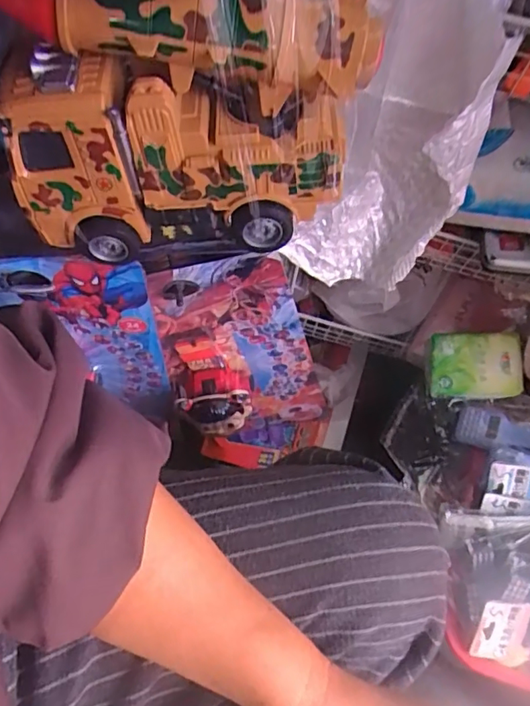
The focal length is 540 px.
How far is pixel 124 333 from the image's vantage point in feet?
1.19

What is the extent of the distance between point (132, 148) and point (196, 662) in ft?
0.78

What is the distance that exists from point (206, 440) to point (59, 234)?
36.2cm

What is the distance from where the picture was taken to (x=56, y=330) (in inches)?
10.47

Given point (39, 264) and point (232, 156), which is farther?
point (39, 264)

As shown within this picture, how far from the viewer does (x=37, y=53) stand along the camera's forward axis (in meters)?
0.21

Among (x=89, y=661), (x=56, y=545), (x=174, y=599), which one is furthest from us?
(x=89, y=661)

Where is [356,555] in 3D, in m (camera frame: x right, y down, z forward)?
(0.051, 0.115, 0.301)

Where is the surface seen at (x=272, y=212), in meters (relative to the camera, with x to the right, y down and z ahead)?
(0.003, -0.063, 0.246)

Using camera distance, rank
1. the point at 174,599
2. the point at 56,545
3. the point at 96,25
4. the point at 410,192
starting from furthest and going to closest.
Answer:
the point at 410,192 → the point at 174,599 → the point at 56,545 → the point at 96,25

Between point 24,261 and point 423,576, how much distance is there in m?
0.29

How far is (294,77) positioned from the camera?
21.7 cm

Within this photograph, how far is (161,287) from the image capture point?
1.138 feet

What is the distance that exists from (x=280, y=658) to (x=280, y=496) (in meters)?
0.10

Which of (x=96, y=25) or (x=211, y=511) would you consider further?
(x=211, y=511)

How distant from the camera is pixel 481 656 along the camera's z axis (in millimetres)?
414

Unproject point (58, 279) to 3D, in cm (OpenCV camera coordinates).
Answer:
(-12.1, -4.3, 30.9)

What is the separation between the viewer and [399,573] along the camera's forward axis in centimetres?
30.1

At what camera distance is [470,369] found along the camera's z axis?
0.48 metres

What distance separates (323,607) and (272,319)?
19.4 centimetres

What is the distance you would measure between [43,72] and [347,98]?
0.395ft

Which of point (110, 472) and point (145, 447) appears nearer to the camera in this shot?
point (110, 472)

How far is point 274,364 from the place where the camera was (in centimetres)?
45.5
